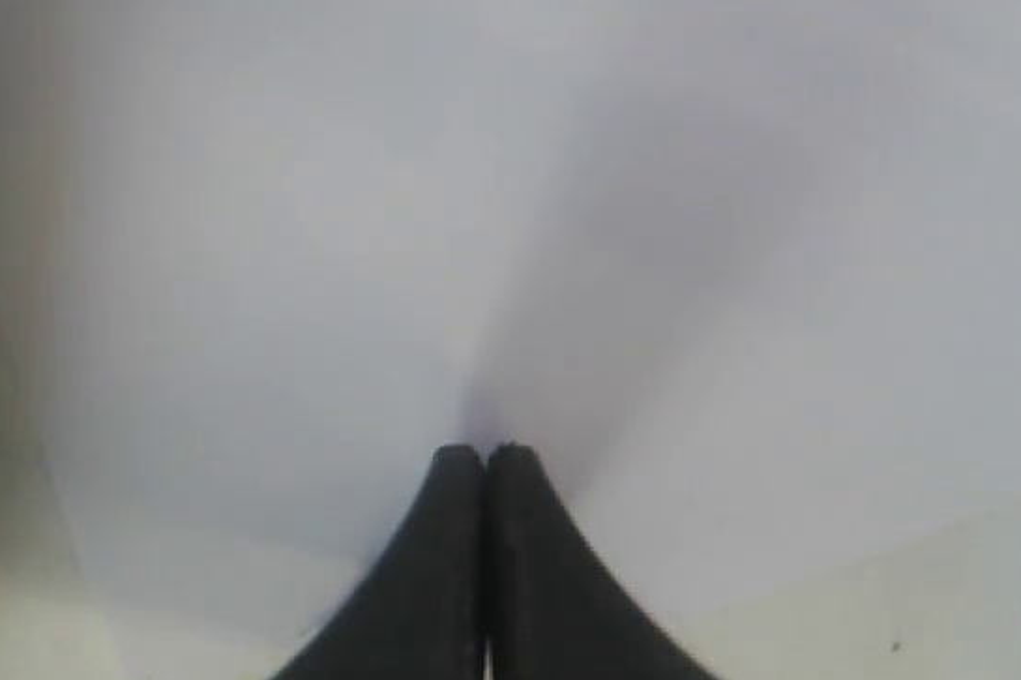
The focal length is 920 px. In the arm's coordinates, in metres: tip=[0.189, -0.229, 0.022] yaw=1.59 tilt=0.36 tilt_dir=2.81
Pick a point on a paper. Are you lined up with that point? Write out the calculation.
Paper: at (658, 175)
Where the gripper would land: (477, 505)
Offset right in the image ≈ 0.024 m
Offset up in the image ≈ 0.046 m
Image right, in the arm's axes = (cos(yaw), sin(yaw)) = (cos(1.59), sin(1.59)) = (-0.019, 1.000)
Image up, in the arm's axes = (-sin(yaw), cos(yaw)) = (-1.000, -0.019)
Move = offset right · image right + offset up · image up = 0.024 · (-0.019, 1.000) + 0.046 · (-1.000, -0.019) = (-0.046, 0.023) m
Goal = tip + move = (0.189, -0.229) + (-0.046, 0.023) = (0.143, -0.206) m
Length of the move = √((-0.046)² + 0.023²) = 0.051 m
Lined up (within 0.02 m)? 0.051 ≥ 0.02, so no
